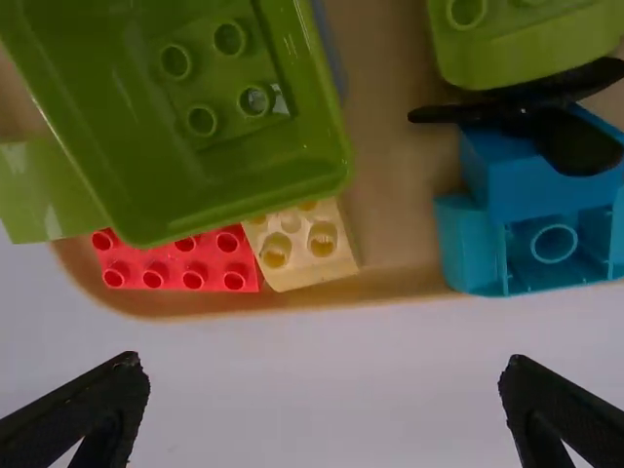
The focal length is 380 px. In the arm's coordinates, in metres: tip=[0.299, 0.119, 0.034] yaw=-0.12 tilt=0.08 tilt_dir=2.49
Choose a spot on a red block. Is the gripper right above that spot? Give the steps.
Red block: pixel (176, 266)
Where the gripper would land: (330, 282)
Offset right in the image ≈ -0.060 m
Offset up in the image ≈ 0.001 m
Image right, in the arm's axes = (cos(yaw), sin(yaw)) = (cos(-0.12), sin(-0.12)) = (0.993, -0.120)
Image up, in the arm's axes = (-sin(yaw), cos(yaw)) = (0.120, 0.993)
Move = offset right · image right + offset up · image up = -0.060 · (0.993, -0.120) + 0.001 · (0.120, 0.993) = (-0.059, 0.008) m
New position = tip + move = (0.299, 0.119) + (-0.059, 0.008) = (0.240, 0.127) m
Distance to move = √((-0.059)² + 0.008²) = 0.060 m
Lined up (within 0.02 m)? 0.060 ≥ 0.02, so no
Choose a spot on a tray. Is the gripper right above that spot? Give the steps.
Tray: pixel (389, 285)
Where the gripper would land: (330, 282)
Offset right in the image ≈ 0.023 m
Offset up in the image ≈ -0.007 m
Image right, in the arm's axes = (cos(yaw), sin(yaw)) = (cos(-0.12), sin(-0.12)) = (0.993, -0.120)
Image up, in the arm's axes = (-sin(yaw), cos(yaw)) = (0.120, 0.993)
Move = offset right · image right + offset up · image up = 0.023 · (0.993, -0.120) + (-0.007) · (0.120, 0.993) = (0.022, -0.010) m
New position = tip + move = (0.299, 0.119) + (0.022, -0.010) = (0.321, 0.109) m
Distance to move = √(0.022² + (-0.010)²) = 0.024 m
Lined up (within 0.02 m)? 0.024 ≥ 0.02, so no
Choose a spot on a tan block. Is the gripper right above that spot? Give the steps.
Tan block: pixel (303, 244)
Where the gripper would land: (330, 282)
Offset right in the image ≈ -0.009 m
Offset up in the image ≈ 0.016 m
Image right, in the arm's axes = (cos(yaw), sin(yaw)) = (cos(-0.12), sin(-0.12)) = (0.993, -0.120)
Image up, in the arm's axes = (-sin(yaw), cos(yaw)) = (0.120, 0.993)
Move = offset right · image right + offset up · image up = -0.009 · (0.993, -0.120) + 0.016 · (0.120, 0.993) = (-0.007, 0.017) m
New position = tip + move = (0.299, 0.119) + (-0.007, 0.017) = (0.292, 0.136) m
Distance to move = √((-0.007)² + 0.017²) = 0.018 m
Lined up (within 0.02 m)? 0.018 < 0.02, so yes
